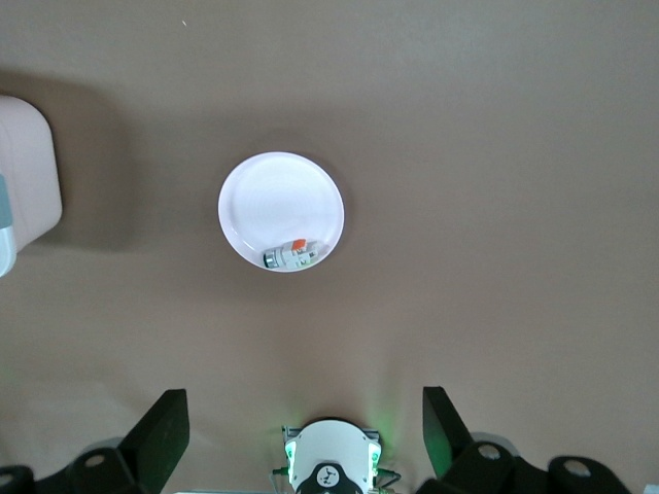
Would the pink plate @ column 280, row 205 remain out ahead of the end effector after it moves 0.3 meters forward?
Answer:
yes
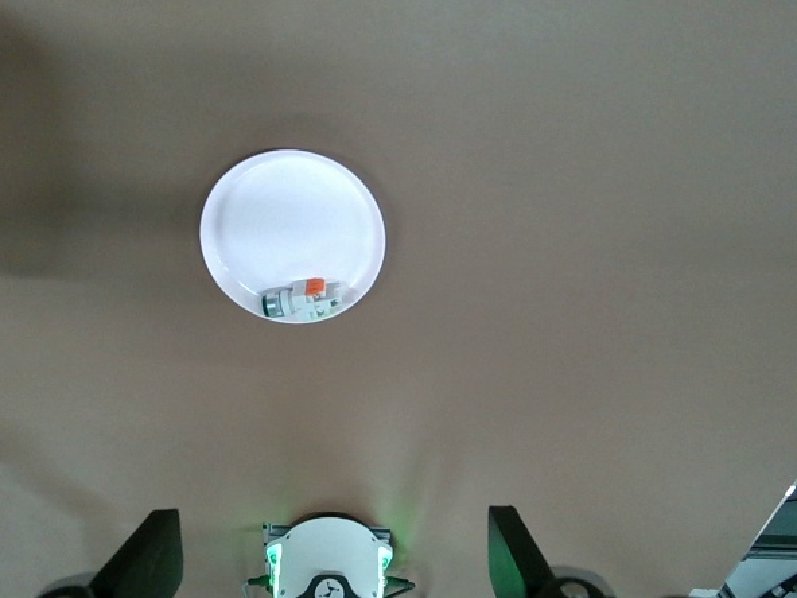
Would the pink plate @ column 288, row 229 remain out ahead of the end effector after it moves 0.6 meters forward?
Answer:
no
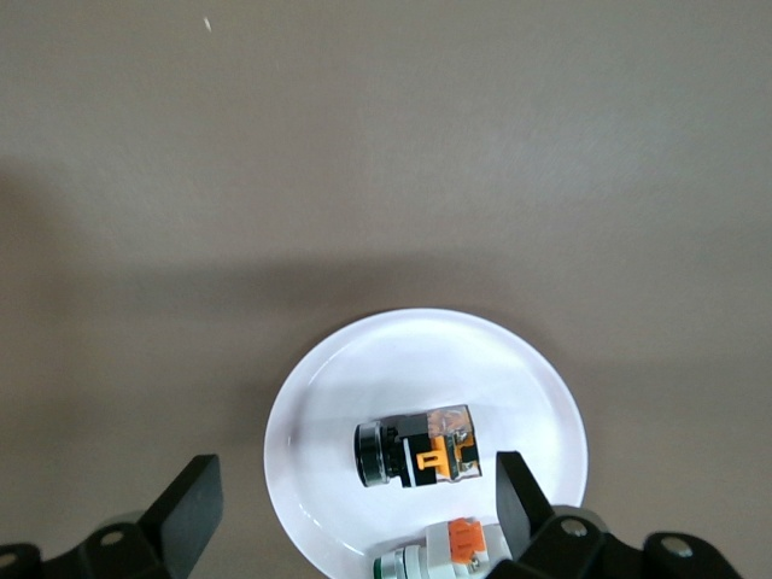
Would the switch @ column 416, row 452 remain out ahead of the end effector after it moves 0.11 meters forward?
Answer:
no
